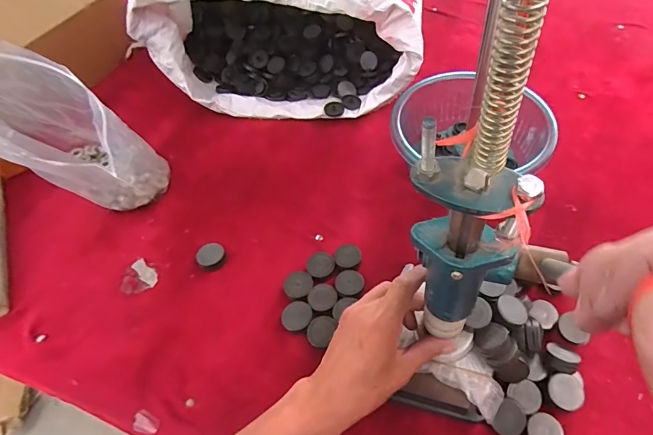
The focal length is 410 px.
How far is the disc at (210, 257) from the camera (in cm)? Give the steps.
Edges: (194, 256), (226, 256)
Real size ~ 3.9 cm
Apparent size = 226 - 194 = 32 px
Depth = focal length * real size / apparent size = 410 * 3.9 / 32 = 50.0 cm
